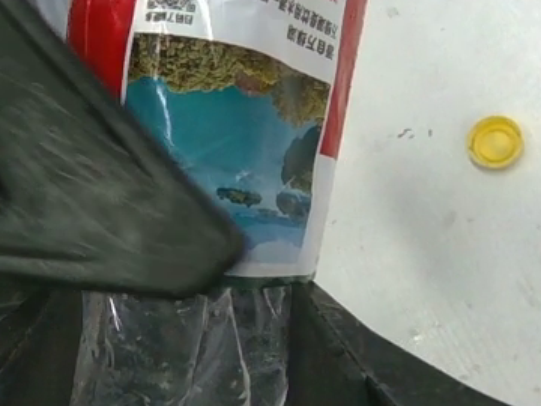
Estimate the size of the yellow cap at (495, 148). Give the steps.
Actual size ≈ 3.3 cm
Edges: (495, 115), (495, 170)
Size in the image = 170 - 115 = 55 px
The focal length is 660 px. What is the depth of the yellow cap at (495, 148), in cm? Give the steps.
Depth = focal length * actual size / size in the image = 660 * 3.3 / 55 = 39.6 cm
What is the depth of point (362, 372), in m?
0.088
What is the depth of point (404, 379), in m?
0.086
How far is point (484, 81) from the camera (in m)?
0.395
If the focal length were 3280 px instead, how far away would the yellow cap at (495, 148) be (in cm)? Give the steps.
Depth = focal length * actual size / size in the image = 3280 * 3.3 / 55 = 196.8 cm
